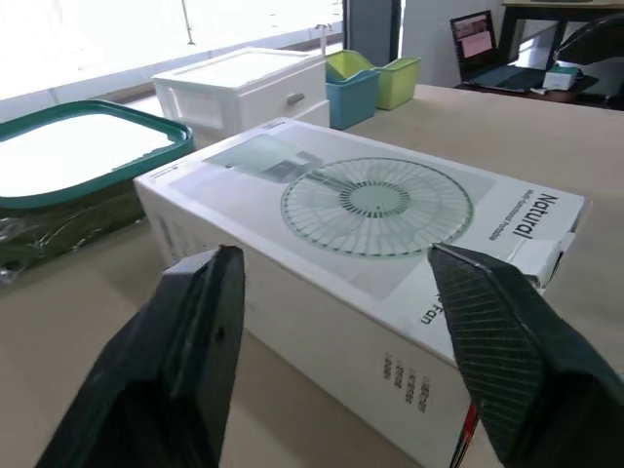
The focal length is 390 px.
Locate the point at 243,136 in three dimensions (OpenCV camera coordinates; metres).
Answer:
(-0.054, -0.076, 0.304)

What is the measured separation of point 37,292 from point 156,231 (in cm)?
11.6

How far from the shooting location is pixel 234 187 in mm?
239

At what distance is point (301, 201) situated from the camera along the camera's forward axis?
22.3cm

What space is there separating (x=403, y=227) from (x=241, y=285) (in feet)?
0.39

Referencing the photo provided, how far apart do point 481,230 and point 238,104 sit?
10.27 inches

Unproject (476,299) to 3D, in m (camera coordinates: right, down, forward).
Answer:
(0.034, 0.014, 0.078)

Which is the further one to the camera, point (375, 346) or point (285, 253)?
point (285, 253)

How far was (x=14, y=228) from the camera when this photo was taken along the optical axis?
0.881ft

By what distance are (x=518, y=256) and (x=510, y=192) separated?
0.195 ft

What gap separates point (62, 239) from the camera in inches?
11.57

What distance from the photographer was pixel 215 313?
2.74 inches

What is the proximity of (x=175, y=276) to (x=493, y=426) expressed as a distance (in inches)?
2.63

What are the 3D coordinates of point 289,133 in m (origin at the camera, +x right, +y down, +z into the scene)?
(-0.018, -0.079, 0.306)

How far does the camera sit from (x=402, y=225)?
0.20m

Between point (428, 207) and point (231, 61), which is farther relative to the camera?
point (231, 61)

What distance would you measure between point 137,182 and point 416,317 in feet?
0.65

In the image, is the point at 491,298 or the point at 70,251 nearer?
the point at 491,298

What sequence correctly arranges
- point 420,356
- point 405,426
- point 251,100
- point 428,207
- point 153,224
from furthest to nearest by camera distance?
point 251,100, point 153,224, point 428,207, point 405,426, point 420,356

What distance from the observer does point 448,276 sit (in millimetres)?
97

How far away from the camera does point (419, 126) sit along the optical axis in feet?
1.72

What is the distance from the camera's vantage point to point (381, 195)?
22.3 cm

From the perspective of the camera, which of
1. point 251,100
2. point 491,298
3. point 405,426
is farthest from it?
point 251,100
